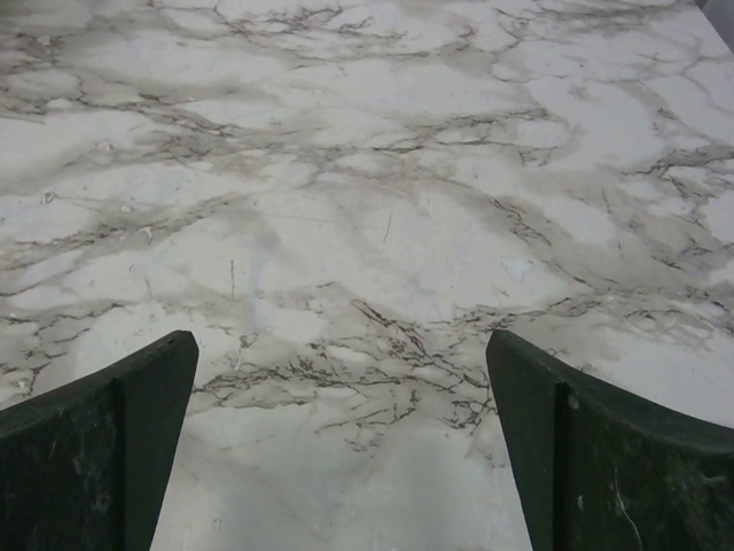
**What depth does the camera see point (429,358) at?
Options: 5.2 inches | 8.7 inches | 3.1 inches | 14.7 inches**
8.7 inches

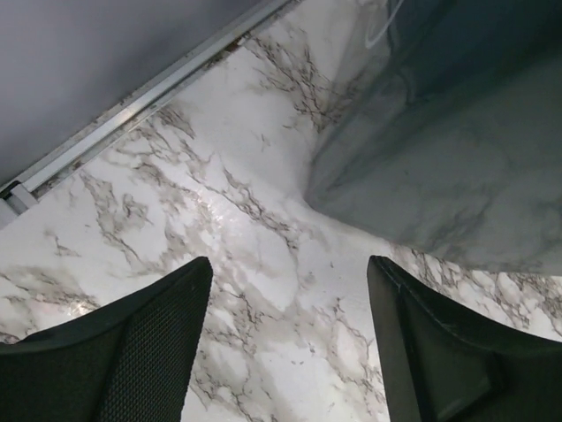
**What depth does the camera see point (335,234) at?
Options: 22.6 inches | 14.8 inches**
14.8 inches

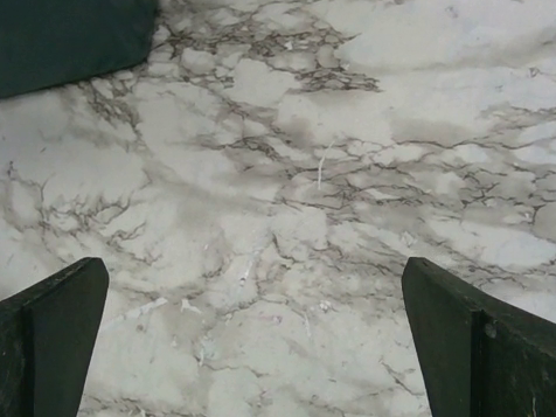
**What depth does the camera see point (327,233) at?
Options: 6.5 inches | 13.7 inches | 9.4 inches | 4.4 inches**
13.7 inches

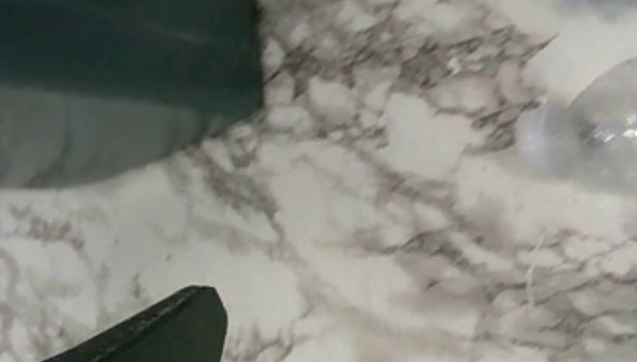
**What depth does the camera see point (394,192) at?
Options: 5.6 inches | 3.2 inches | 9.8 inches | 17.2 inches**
17.2 inches

